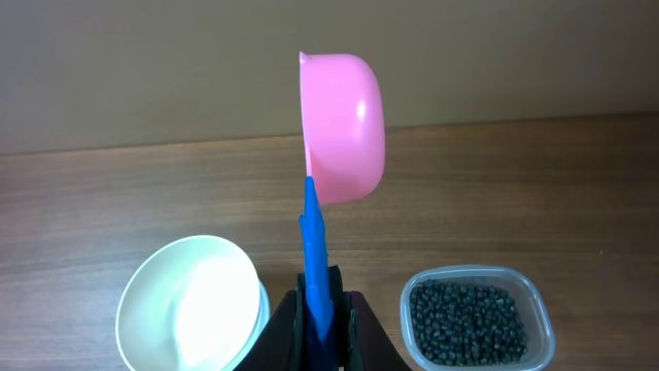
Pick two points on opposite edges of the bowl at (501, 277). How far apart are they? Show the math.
True size: about 16.3 cm
Opposite edges: (401, 317), (548, 317)
Apparent size = 548 - 401 = 147 px
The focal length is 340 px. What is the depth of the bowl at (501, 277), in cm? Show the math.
Distance from the camera = focal length * true size / apparent size = 340 * 16.3 / 147 = 37.7 cm
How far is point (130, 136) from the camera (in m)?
0.64
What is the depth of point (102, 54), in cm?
48.1
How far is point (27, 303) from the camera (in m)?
0.51
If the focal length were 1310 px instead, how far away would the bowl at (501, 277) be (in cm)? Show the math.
Distance from the camera = focal length * true size / apparent size = 1310 * 16.3 / 147 = 145.3 cm
